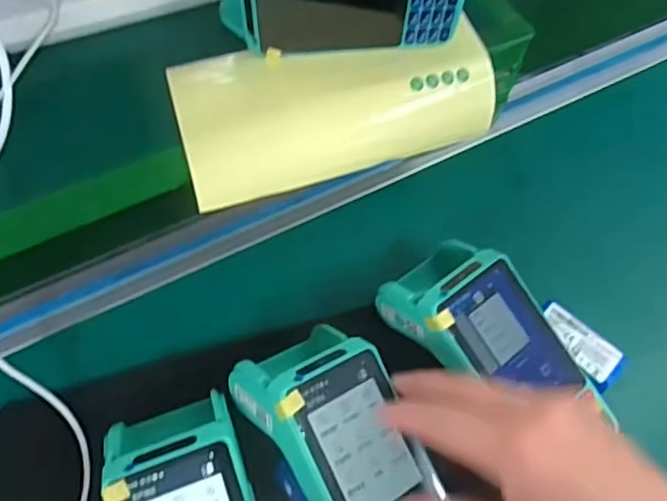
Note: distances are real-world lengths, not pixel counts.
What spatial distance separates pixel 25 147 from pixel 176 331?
0.577 ft

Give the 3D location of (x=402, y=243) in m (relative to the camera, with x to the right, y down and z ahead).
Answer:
(0.059, -0.006, 0.527)

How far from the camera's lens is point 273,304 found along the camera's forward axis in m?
0.512

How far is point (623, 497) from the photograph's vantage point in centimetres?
29.4

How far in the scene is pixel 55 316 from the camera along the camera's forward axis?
456mm

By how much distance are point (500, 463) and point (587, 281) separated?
1.470 feet

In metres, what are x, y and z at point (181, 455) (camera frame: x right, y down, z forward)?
(-0.086, 0.116, 0.355)

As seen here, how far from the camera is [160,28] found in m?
0.485

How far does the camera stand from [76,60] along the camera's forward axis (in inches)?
17.61

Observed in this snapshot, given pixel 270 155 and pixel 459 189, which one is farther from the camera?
pixel 459 189

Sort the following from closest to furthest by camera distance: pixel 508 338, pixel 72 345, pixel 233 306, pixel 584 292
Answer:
pixel 508 338, pixel 72 345, pixel 233 306, pixel 584 292

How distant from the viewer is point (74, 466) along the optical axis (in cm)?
40.4

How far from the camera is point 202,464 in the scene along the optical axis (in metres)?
0.357

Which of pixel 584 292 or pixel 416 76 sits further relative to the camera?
pixel 584 292

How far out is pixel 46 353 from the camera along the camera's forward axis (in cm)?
44.4

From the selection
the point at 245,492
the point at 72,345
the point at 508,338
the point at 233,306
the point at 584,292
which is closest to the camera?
the point at 245,492

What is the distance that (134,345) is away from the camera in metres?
0.480

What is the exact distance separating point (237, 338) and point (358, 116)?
8.07 inches

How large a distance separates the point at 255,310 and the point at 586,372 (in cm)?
25.4

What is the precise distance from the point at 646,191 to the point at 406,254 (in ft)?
1.018

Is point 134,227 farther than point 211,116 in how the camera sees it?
Yes

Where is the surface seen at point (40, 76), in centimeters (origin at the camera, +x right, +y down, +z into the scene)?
(-20.5, -12.2, 42.8)

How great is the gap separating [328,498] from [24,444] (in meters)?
0.210
